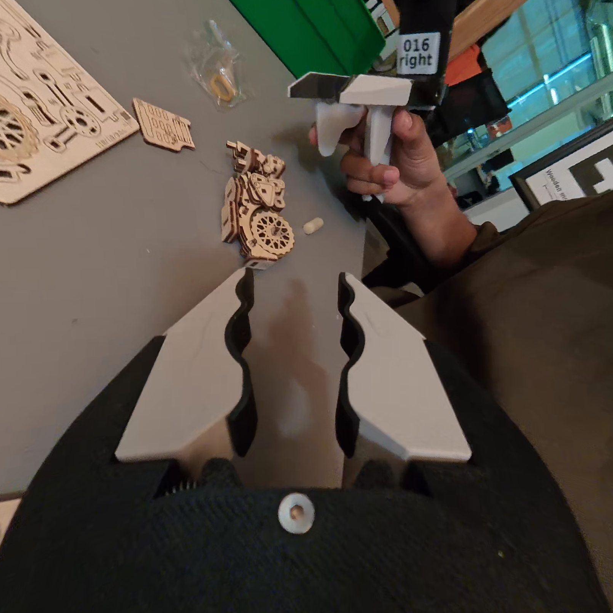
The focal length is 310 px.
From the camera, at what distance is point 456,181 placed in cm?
455.3

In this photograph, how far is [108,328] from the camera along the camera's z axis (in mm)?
127

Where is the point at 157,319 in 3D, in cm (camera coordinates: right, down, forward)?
(-7.1, 0.6, 14.4)

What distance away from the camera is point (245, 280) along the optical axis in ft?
0.409

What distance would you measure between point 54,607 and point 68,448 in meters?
0.029

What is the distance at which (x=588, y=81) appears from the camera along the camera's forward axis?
416.3cm

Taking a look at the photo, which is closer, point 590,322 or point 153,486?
point 153,486

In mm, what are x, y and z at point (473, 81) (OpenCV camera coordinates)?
(1070, -1451, 1985)

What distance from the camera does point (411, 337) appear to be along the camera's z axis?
95 mm

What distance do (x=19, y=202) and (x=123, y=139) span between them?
68mm

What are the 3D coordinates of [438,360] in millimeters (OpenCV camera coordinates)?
(36, 15, 86)

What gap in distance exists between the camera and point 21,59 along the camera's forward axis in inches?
5.27

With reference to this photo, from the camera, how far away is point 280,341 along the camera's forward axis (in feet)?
0.666

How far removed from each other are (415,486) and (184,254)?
15.3cm

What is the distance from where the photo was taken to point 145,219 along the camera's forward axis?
157mm

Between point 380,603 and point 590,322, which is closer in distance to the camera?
point 380,603

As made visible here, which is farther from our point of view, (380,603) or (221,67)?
(221,67)

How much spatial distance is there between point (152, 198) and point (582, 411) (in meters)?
0.293

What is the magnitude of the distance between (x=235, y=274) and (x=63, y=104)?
0.119 meters

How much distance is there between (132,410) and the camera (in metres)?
0.071

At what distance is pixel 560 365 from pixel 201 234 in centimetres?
26.3
